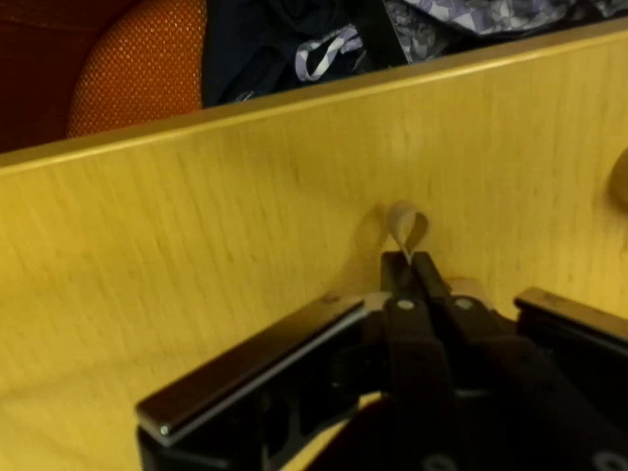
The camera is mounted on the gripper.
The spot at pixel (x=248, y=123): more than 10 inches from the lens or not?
no
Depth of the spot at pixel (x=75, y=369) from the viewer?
0.197 metres
